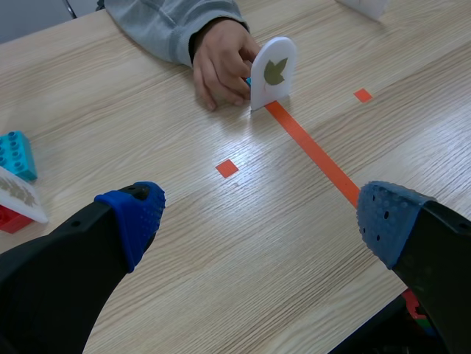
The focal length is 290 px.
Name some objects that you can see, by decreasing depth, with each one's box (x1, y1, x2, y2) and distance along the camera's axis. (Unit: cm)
orange tape square: [354, 88, 372, 103], 39.1 cm
orange tape square: [216, 159, 238, 178], 34.1 cm
orange tape strip: [266, 101, 359, 208], 33.8 cm
blue toy brick: [0, 131, 37, 181], 32.3 cm
red toy brick: [0, 205, 33, 234], 29.3 cm

